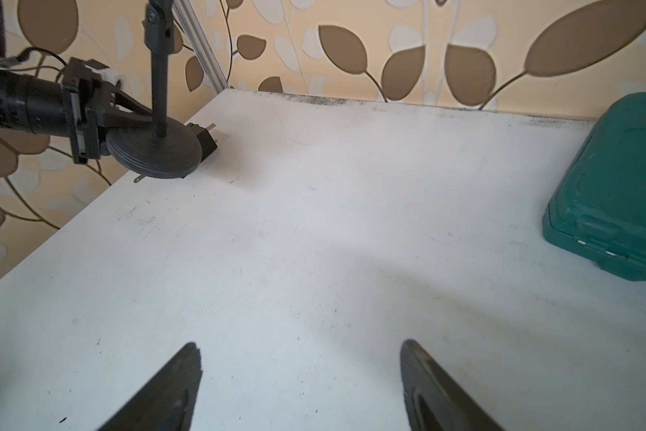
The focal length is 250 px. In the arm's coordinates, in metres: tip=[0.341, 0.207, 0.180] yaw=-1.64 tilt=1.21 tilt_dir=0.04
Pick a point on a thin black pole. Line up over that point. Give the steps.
Thin black pole: pixel (158, 89)
Spot straight below the gripper: (350, 411)
Error right in the picture ≈ -0.165 m
Error up in the picture ≈ 0.270 m
Picture right, in the arm's axes = (cos(yaw), sin(yaw)) = (cos(-1.64), sin(-1.64)) = (-0.069, -0.998)
Picture up, in the arm's axes = (-sin(yaw), cos(yaw)) = (0.998, -0.069)
Move = error right · picture right + error up · picture up = -0.165 · (-0.069, -0.998) + 0.270 · (0.998, -0.069) = (0.281, 0.146) m
Target = tip + move = (0.341, 0.207) + (0.281, 0.146) = (0.622, 0.353) m
Distance to move = √(0.281² + 0.146²) = 0.317 m
Lined up to begin with (within 0.02 m)? 0.317 ≥ 0.02, so no
